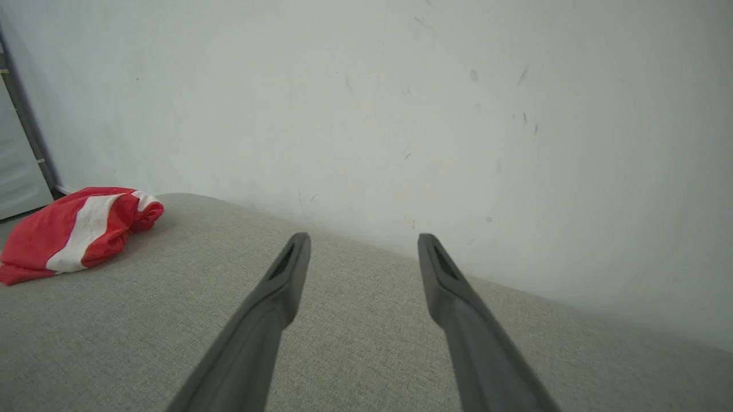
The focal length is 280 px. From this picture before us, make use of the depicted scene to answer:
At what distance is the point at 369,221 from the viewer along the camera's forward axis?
567 millimetres

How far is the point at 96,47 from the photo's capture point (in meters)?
0.738

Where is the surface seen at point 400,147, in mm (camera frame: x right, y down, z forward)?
(60, -96, 470)

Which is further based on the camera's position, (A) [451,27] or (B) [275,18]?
(B) [275,18]

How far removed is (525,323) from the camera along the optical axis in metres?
0.312

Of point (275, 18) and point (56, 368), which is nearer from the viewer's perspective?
point (56, 368)

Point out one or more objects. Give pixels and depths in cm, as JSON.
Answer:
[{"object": "garment", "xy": [63, 232], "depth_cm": 33.5}]

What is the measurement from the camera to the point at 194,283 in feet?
1.058

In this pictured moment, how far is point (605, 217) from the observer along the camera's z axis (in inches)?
14.82

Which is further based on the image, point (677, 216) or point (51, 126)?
point (51, 126)

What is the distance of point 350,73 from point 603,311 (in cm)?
55.0

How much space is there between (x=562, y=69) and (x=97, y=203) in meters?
0.614

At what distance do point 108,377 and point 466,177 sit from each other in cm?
46.9

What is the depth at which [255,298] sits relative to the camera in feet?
0.255

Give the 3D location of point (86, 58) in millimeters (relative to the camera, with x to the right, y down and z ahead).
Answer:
(-812, -429, 781)

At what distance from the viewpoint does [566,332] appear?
30.6 centimetres

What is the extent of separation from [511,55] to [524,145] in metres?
0.118

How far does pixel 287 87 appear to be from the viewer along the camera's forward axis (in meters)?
0.523
